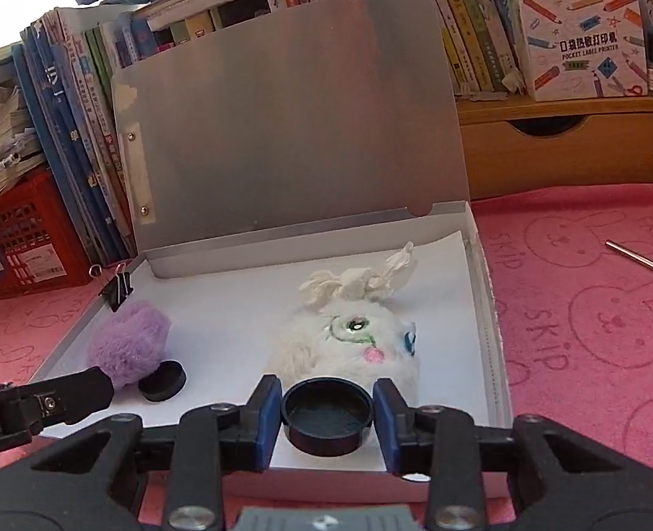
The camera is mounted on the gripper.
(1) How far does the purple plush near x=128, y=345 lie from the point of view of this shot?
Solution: approximately 27.1 centimetres
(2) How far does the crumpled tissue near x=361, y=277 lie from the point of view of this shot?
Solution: approximately 27.4 centimetres
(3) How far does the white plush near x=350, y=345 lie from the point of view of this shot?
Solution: approximately 21.1 centimetres
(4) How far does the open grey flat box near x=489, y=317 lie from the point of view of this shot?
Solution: approximately 22.8 centimetres
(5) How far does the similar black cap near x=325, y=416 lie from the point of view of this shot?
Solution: approximately 13.6 centimetres
